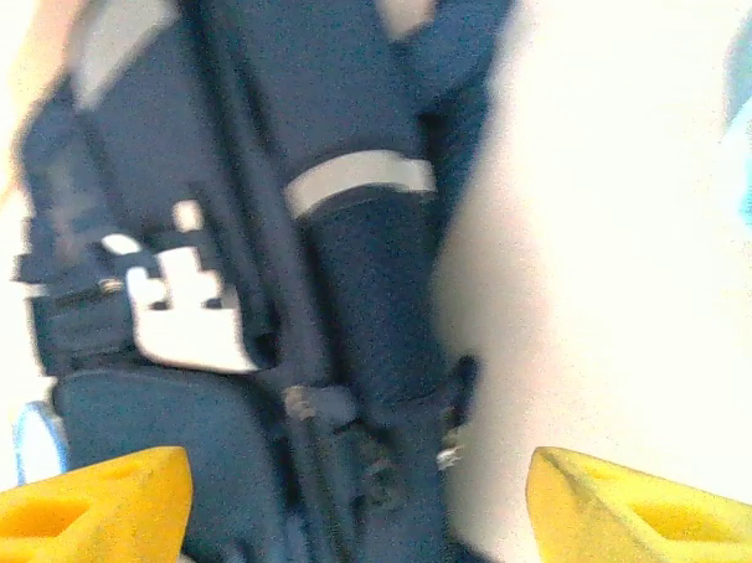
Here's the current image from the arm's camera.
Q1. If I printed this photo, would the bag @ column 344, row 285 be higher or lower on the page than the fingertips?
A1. higher

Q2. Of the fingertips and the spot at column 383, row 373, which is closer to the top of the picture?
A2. the spot at column 383, row 373

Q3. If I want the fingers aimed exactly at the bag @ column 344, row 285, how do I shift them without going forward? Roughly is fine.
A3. left: 5 mm / up: 2 mm

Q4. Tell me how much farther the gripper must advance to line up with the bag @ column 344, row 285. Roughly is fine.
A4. 79 mm

